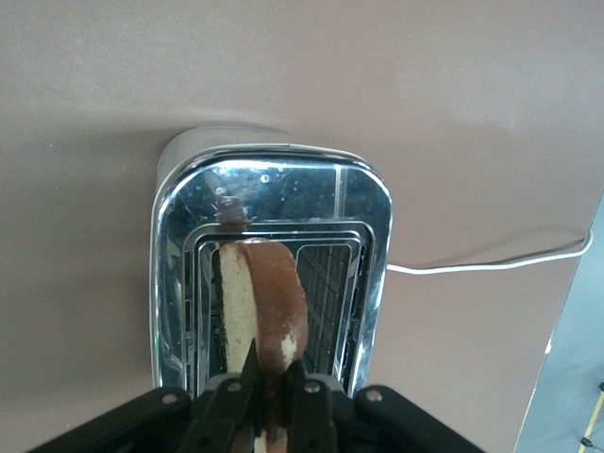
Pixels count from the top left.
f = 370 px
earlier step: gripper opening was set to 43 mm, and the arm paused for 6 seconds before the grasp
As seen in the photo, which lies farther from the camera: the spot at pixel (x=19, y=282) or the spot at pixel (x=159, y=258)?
spot at pixel (x=19, y=282)
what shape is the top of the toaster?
it's a rectangle with rounded corners.
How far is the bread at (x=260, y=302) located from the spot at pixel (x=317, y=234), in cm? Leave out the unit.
8.7
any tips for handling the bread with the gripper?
hold it gently so the soft slice doesn't get squashed or torn.
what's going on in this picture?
a black gripper is holding a slice of bread over a toaster with a shiny metal top, sitting on a plain beige-brown surface.
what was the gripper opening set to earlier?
it was set to 43 mm.
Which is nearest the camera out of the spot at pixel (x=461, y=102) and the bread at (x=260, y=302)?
bread at (x=260, y=302)
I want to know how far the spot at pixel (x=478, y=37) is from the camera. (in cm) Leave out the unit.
43.0
